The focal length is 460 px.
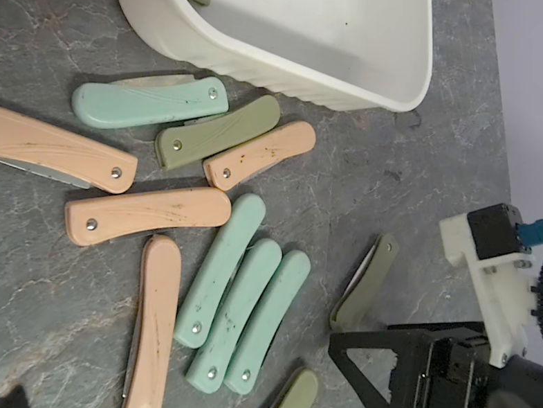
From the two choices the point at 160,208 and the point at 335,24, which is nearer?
the point at 160,208

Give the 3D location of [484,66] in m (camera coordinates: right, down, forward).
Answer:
(0.264, -0.162, 0.590)

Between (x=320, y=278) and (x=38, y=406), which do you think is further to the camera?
(x=320, y=278)

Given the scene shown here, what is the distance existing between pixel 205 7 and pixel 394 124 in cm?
22.1

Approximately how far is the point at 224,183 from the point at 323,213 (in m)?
0.10

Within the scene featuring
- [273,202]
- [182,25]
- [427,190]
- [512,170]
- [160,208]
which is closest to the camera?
[182,25]

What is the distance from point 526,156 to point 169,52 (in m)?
0.55

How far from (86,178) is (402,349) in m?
0.20

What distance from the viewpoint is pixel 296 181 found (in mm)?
347

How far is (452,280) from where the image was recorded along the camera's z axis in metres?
0.50

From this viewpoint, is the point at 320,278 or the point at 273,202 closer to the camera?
the point at 273,202

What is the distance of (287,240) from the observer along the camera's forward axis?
0.34m

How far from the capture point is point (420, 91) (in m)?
0.34

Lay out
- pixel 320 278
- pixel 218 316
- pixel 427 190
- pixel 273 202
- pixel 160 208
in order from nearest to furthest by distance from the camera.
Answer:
1. pixel 160 208
2. pixel 218 316
3. pixel 273 202
4. pixel 320 278
5. pixel 427 190

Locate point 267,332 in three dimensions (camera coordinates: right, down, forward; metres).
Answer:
(-0.004, 0.076, 0.308)

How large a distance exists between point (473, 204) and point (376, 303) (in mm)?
213

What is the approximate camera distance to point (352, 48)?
39.2 cm

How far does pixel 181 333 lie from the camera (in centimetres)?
26.6

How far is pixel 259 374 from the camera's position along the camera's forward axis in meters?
0.32

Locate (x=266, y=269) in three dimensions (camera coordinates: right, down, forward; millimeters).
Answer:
(-4, 38, 309)

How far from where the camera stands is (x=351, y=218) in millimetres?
391

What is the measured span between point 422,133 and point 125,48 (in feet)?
1.06

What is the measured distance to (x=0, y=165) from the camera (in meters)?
0.21
